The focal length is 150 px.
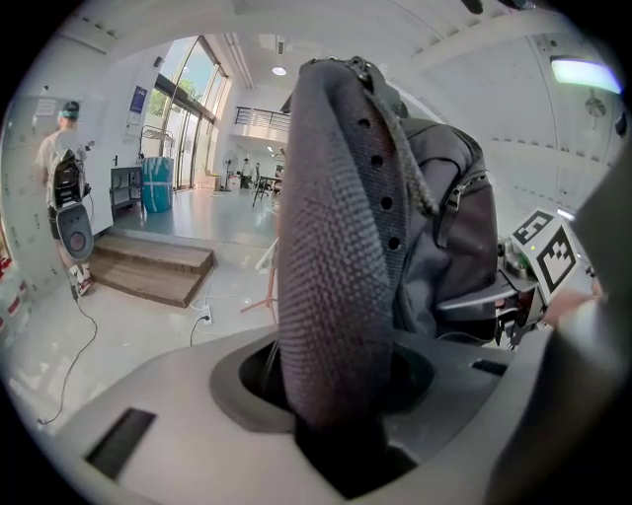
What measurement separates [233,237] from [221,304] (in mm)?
818

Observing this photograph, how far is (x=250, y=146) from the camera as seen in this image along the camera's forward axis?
451.2 centimetres

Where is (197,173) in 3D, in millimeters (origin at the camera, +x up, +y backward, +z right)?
(2595, -3798, -4026)

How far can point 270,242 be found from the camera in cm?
175.4

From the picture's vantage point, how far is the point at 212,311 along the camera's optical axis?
100.3cm

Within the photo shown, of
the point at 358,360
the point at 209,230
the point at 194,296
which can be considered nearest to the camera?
the point at 358,360

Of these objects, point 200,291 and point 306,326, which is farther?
point 200,291

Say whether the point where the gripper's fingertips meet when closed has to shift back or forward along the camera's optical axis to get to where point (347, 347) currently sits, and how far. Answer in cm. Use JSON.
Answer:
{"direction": "back", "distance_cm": 5.2}

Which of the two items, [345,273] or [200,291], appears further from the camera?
[200,291]

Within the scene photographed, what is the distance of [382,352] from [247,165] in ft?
20.327

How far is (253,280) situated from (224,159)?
5447 mm

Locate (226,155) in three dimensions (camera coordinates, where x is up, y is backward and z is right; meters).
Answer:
(3.515, -4.394, -3.357)

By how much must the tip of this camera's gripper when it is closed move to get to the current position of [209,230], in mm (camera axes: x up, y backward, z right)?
(310, -1483, -1346)

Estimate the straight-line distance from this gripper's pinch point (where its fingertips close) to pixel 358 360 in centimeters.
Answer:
5.3

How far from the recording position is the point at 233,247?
1472 mm

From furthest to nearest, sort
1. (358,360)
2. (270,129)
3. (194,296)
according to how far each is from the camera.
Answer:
(270,129) > (194,296) > (358,360)

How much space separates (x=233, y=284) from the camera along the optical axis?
1.336 metres

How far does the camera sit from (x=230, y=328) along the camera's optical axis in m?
0.931

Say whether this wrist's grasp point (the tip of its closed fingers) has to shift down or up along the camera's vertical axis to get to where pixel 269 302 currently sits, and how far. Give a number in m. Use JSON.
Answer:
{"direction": "down", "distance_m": 0.332}

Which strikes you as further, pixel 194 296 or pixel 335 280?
pixel 194 296

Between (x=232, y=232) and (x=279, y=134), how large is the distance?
5.281 meters

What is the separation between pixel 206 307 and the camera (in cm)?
100.7

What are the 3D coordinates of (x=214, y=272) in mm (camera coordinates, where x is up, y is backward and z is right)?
(-231, -1388, -1099)

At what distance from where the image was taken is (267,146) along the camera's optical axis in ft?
15.257

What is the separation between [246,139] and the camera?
14.420 ft

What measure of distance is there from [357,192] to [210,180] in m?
5.746

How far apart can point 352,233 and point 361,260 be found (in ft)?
0.039
